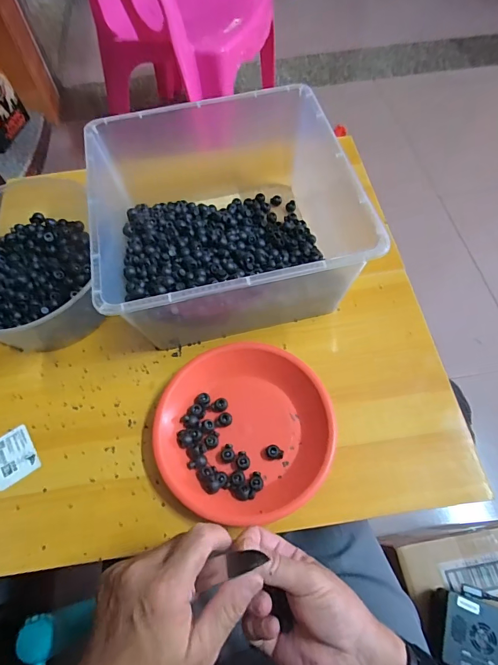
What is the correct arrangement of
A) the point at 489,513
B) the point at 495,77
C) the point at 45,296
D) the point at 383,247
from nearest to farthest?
the point at 383,247
the point at 45,296
the point at 489,513
the point at 495,77

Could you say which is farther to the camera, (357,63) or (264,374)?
(357,63)

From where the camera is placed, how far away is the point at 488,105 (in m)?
1.360

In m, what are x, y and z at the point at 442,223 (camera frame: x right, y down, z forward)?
(0.522, -0.295, 1.060)

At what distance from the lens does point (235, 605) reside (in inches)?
11.03

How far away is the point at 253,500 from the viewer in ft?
1.337

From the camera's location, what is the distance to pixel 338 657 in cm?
28.7

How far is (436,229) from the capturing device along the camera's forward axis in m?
1.044

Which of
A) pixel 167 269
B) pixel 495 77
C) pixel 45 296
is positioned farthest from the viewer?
pixel 495 77

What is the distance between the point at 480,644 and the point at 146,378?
0.505m

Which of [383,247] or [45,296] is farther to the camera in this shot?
[45,296]

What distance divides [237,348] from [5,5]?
137.7 centimetres

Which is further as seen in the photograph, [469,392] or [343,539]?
[469,392]

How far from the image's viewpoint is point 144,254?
48.1 cm

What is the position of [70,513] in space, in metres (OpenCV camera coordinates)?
(-0.191, 0.194, 0.420)

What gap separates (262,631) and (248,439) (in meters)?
0.183

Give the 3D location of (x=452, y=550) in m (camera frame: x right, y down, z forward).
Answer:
(0.282, 0.302, 0.545)

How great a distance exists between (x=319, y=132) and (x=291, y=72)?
121.8 cm

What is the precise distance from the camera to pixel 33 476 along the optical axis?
1.448 ft

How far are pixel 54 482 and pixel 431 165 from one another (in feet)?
5.350

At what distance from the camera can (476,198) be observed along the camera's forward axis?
143.6 cm

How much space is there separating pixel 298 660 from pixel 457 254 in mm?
1012

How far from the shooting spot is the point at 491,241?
139.8cm
